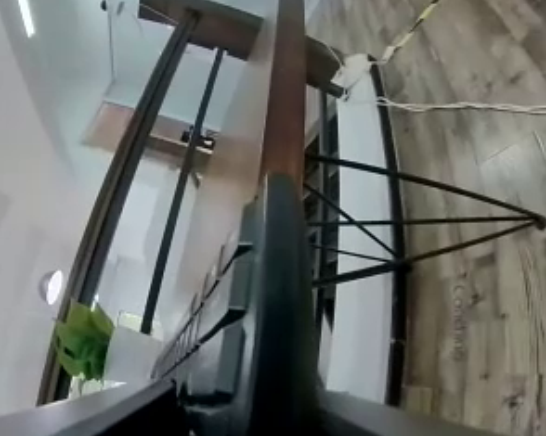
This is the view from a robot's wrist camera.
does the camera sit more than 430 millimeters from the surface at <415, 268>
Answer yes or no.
Yes
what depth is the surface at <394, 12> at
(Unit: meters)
About 1.372 meters
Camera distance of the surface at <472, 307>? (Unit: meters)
About 0.689 meters
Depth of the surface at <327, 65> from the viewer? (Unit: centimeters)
About 144.0 centimeters
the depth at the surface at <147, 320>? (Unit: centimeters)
About 68.4 centimeters
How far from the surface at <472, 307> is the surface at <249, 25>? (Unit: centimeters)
About 150.2 centimeters
